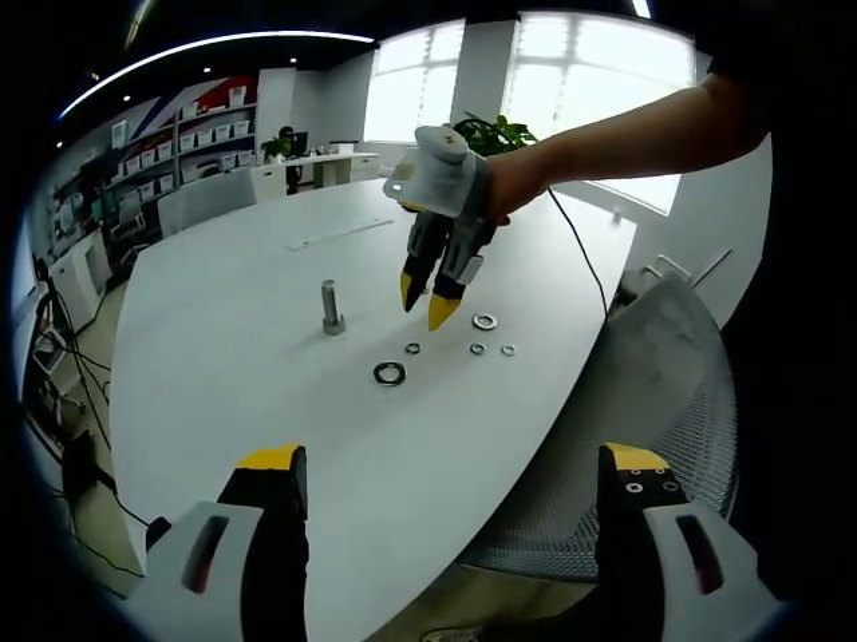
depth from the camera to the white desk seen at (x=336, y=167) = 279.5 centimetres
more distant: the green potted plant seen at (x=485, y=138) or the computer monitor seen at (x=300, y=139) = The computer monitor
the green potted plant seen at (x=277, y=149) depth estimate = 223.2 centimetres
